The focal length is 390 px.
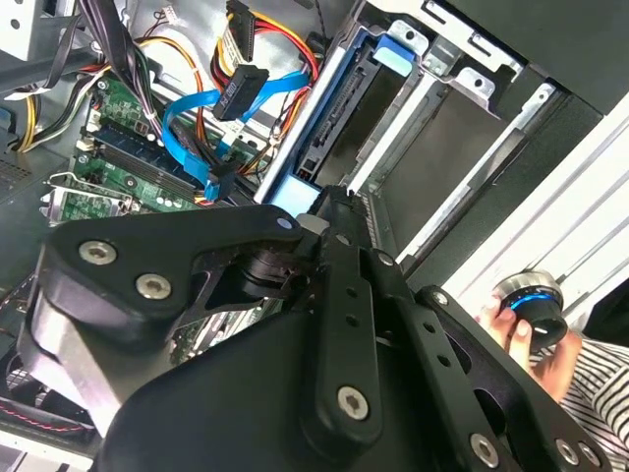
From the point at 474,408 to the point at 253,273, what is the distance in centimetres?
6.3

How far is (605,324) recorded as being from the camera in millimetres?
651

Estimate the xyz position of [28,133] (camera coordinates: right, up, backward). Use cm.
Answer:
(-22.7, 8.1, -30.9)

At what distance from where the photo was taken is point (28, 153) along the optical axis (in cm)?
33.3

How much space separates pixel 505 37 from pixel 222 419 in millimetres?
156

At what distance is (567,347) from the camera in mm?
404

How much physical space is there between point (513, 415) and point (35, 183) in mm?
363

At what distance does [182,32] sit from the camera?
0.30 meters

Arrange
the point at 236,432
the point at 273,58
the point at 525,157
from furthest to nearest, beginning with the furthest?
the point at 273,58 → the point at 525,157 → the point at 236,432

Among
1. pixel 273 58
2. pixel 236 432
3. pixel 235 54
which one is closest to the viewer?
pixel 236 432

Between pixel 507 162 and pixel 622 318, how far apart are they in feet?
2.15

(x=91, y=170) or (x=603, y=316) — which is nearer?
(x=91, y=170)

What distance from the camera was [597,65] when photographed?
0.15 metres

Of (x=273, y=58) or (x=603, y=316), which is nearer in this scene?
(x=273, y=58)

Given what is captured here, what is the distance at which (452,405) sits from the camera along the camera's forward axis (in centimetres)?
7.2

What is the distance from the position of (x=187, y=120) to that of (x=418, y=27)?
225 mm

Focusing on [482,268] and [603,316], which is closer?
[482,268]

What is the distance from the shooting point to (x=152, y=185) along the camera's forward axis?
0.35m

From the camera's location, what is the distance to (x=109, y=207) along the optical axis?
0.36 metres

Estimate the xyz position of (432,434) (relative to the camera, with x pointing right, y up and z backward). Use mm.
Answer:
(22, -36, -70)

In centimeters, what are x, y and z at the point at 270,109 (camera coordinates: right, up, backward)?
(-3.5, 10.5, -32.7)

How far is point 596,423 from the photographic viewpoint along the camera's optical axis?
70.0 centimetres

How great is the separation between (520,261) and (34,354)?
1.393 ft
